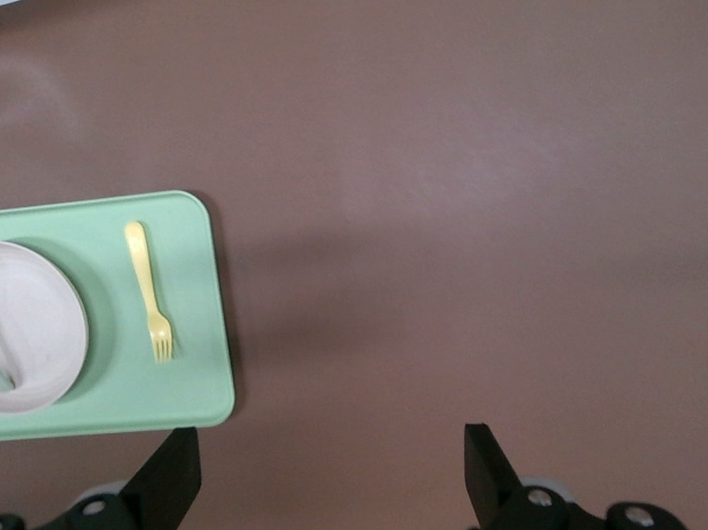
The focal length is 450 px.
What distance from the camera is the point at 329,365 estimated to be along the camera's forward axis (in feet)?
1.647

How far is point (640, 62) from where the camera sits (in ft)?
1.436

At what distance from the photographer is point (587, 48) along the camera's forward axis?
44.1cm

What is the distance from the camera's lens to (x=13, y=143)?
50.2cm

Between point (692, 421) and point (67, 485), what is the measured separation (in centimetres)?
72.3

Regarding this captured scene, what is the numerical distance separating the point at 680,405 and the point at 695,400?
1.7 cm

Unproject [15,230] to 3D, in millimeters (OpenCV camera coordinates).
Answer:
(-381, -39, 511)

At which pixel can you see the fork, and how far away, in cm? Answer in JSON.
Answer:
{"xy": [147, 292], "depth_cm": 50.3}

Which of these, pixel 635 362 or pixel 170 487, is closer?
pixel 170 487

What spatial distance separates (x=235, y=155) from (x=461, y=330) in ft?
1.005

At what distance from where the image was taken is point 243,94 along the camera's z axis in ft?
1.556

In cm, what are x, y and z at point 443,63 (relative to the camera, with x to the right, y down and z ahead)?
(9.1, -20.4, 45.4)

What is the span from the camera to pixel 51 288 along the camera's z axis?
51.1cm

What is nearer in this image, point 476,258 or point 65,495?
point 476,258

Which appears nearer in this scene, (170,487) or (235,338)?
(170,487)

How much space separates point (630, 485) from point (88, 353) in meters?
0.631

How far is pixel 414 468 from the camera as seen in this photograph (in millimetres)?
508

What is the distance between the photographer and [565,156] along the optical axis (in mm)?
454
